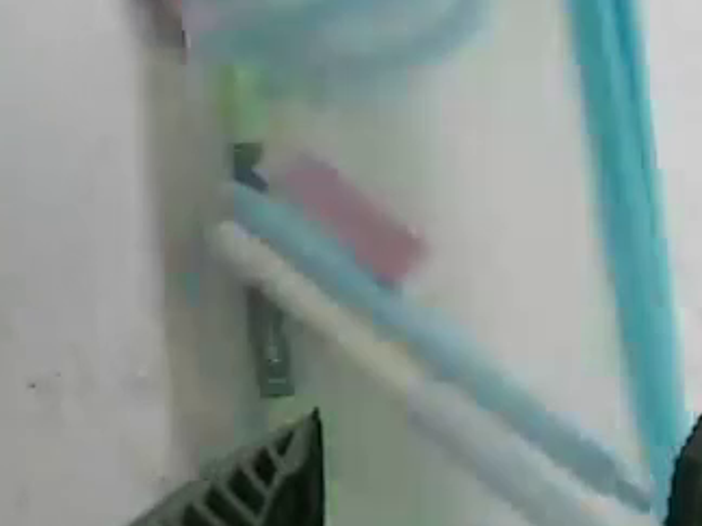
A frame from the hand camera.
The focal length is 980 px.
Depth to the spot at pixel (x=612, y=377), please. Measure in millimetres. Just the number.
323
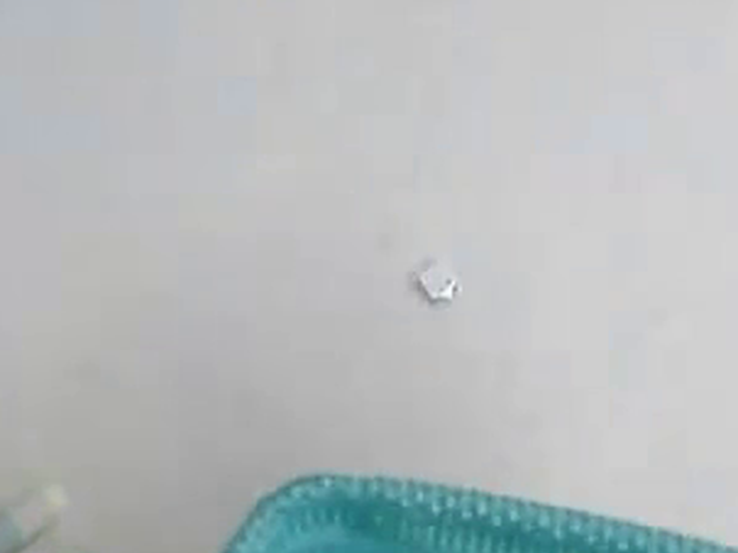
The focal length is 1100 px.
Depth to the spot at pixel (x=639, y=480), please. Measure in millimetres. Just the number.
380
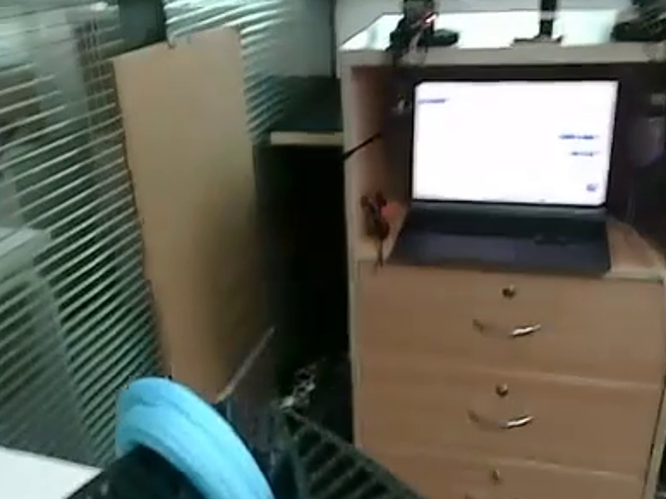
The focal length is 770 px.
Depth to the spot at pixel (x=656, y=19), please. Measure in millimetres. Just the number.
1170
